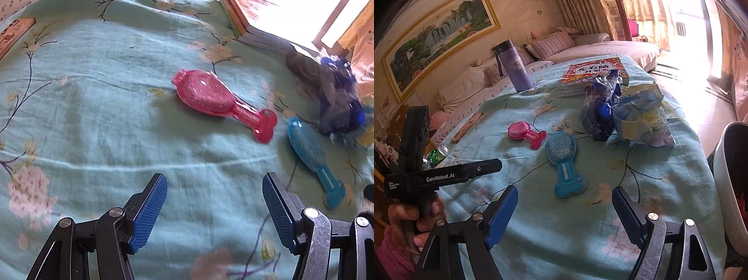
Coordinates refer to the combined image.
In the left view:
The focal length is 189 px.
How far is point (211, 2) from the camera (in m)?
0.30
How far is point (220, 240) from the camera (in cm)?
11.1
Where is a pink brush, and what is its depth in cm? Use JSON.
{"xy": [222, 101], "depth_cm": 16.2}
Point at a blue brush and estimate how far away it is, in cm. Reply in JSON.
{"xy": [313, 159], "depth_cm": 16.3}
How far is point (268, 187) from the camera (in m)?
0.10
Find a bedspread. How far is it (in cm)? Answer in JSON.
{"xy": [100, 126], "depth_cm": 12.8}
